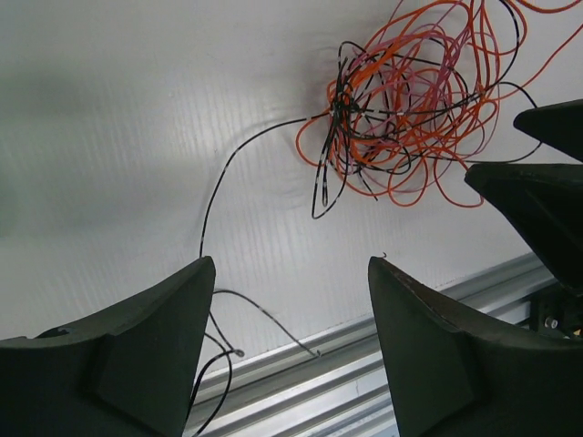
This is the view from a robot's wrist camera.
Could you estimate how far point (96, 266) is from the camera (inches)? 8.4 in
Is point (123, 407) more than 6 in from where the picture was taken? No
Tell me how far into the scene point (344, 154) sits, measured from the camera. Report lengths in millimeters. 250 mm
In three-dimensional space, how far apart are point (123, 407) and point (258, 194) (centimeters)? 17.7 cm
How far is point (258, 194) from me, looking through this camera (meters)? 0.241 m
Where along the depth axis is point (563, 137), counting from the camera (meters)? 0.186 m
